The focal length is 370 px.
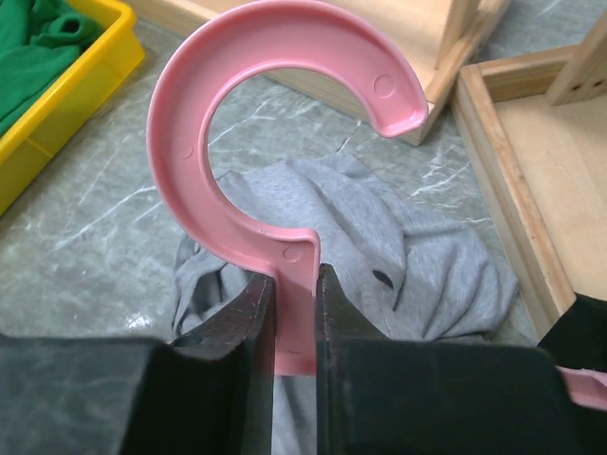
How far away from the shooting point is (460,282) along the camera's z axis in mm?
288

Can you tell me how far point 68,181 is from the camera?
41.9 cm

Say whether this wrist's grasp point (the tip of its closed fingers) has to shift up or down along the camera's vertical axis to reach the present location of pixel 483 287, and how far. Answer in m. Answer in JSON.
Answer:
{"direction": "down", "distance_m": 0.030}

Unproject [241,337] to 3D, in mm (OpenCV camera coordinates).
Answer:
(-14, 23, 75)

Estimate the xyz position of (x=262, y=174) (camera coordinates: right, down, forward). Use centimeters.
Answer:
(-5.0, -5.2, 38.4)

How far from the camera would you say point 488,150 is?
33.1 cm

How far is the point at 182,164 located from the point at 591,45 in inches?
14.77

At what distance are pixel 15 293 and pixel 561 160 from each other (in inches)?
22.20

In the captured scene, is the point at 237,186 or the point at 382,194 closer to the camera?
the point at 382,194

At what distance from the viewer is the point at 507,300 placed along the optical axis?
0.293 meters

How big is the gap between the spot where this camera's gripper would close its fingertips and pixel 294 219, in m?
0.188

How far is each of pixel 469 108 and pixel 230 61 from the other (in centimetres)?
31.4

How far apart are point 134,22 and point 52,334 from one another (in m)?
0.348

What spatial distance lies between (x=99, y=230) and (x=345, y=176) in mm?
266

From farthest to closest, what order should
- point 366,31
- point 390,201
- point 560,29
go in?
point 560,29
point 390,201
point 366,31

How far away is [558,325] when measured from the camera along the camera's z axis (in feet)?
0.896

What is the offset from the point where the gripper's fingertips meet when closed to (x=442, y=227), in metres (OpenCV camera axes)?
(0.116, -0.016, 0.164)

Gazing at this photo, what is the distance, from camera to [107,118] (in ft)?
1.457

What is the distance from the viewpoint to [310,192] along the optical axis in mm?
343

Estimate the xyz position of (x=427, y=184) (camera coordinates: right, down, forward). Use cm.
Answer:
(11.6, -4.1, 37.1)

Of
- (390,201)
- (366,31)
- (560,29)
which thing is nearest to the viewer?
(366,31)

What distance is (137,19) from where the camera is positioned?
499 mm

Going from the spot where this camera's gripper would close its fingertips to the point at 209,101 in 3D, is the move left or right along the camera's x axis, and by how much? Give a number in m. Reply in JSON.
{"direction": "left", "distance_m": 0.022}

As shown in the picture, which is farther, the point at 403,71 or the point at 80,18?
the point at 80,18

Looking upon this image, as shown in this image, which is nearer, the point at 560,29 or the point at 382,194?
the point at 382,194

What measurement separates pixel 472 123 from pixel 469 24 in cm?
10.6

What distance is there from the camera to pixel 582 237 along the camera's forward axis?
33.3cm
